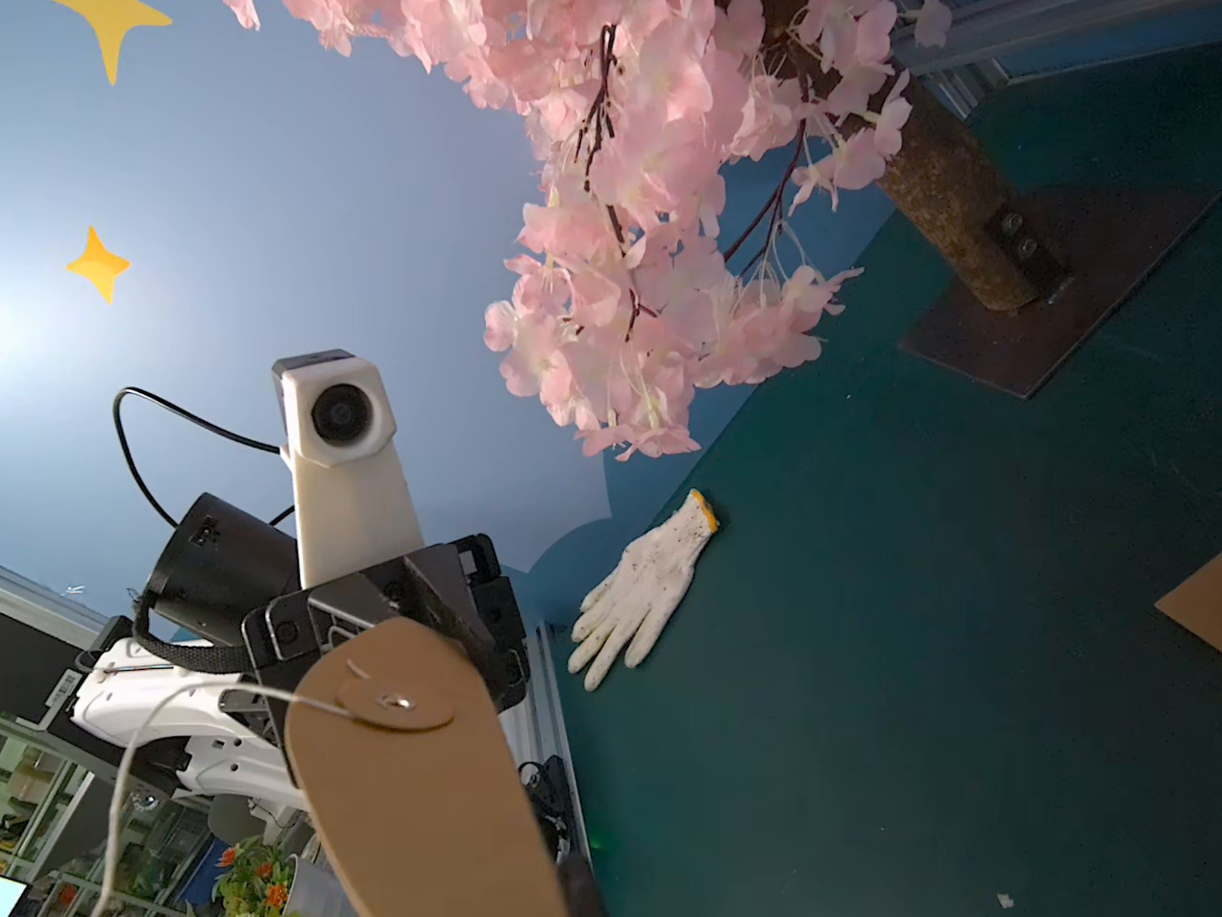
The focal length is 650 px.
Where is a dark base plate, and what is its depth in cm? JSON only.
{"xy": [1115, 230], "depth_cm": 43.6}
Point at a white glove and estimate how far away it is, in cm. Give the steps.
Location: (628, 607)
Edges: (578, 672), (711, 510)
Span in pixels = √((711 − 578)² + (672 − 510)²) = 210 px
True span ≈ 22.9 cm
Depth = focal length × true span / span in pixels = 650 × 22.9 / 210 = 70.9 cm
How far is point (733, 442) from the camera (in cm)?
71.3
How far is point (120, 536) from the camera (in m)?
0.771
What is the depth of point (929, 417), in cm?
49.4
